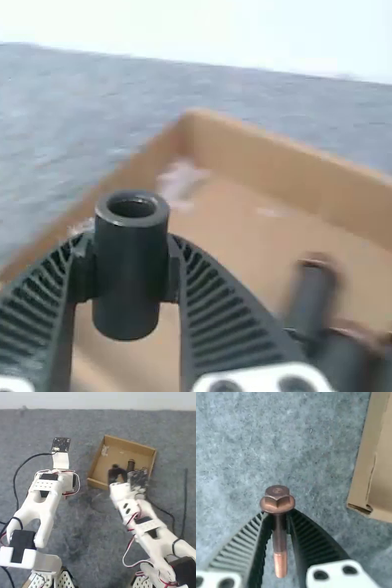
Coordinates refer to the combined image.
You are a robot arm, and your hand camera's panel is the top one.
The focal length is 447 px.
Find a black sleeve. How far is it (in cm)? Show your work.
Location: (130, 237)
Edges: (94, 265), (167, 267)
Size in the image = √((167 − 94)² + (267 − 265)²) = 73 px
Actual size ≈ 1.8 cm
Depth = focal length × actual size ÷ size in the image = 447 × 1.8 ÷ 73 = 11.0 cm
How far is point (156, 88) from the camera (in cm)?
38.4
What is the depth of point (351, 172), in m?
0.218
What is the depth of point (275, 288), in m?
0.213
